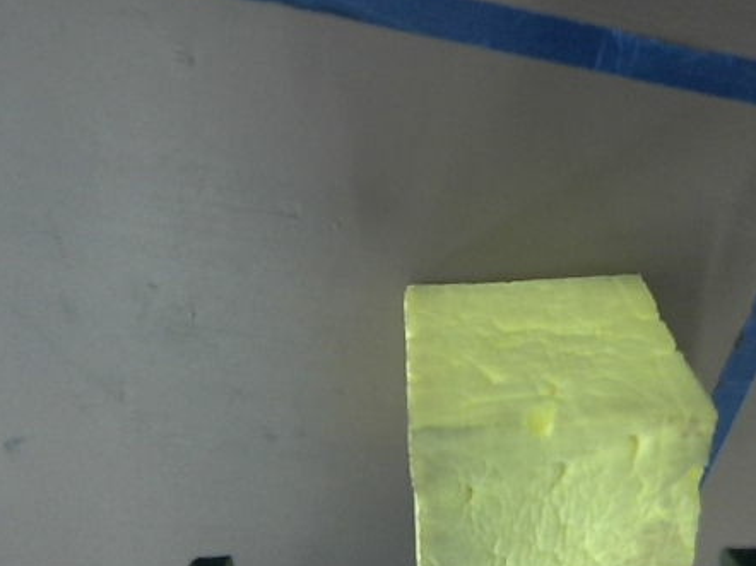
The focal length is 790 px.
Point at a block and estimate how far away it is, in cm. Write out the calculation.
Location: (561, 418)
Edge pixels: (409, 460), (708, 445)
Apparent size = sqrt((708 - 409)^2 + (460 - 445)^2) = 299 px
Real size ≈ 5.7 cm
Depth = focal length * real size / apparent size = 790 * 5.7 / 299 = 15.1 cm
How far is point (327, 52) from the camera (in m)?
0.177
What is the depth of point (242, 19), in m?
0.173
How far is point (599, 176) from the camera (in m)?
0.192
